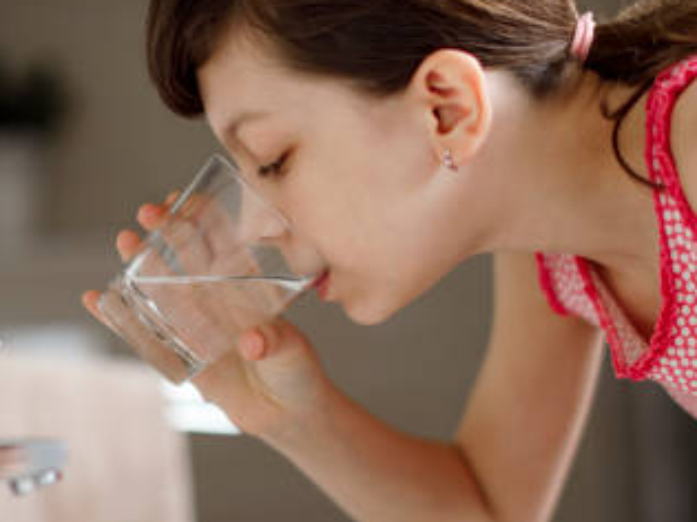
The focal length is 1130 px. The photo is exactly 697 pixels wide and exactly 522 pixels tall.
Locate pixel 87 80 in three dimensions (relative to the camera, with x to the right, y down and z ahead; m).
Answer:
(-0.57, -0.39, 2.48)

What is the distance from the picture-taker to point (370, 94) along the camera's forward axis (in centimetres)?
79

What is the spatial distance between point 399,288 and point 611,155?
0.62ft

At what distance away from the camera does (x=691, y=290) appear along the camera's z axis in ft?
2.58

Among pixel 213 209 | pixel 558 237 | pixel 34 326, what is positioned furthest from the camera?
pixel 34 326

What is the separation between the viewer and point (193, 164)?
2.53 metres

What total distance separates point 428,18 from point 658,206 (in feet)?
0.66

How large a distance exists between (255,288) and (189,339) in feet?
0.20

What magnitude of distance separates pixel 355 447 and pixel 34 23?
5.78 ft

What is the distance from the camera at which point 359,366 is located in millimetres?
2533

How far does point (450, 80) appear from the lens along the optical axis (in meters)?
0.78

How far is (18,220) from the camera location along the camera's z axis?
2.43 m

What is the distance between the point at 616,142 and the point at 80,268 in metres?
1.80

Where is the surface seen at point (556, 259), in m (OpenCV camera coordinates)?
(0.19, 0.00, 1.03)

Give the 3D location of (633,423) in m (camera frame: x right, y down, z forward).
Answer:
(0.64, 0.37, 2.54)

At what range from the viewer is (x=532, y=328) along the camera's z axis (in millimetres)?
1072

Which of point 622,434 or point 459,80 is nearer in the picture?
point 459,80

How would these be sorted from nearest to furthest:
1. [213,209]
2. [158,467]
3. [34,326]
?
[213,209] → [158,467] → [34,326]

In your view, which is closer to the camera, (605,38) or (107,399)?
(605,38)

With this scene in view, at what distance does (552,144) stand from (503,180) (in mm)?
47

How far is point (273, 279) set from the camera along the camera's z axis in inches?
31.7

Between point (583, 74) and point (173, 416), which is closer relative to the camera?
point (583, 74)

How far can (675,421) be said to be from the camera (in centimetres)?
244
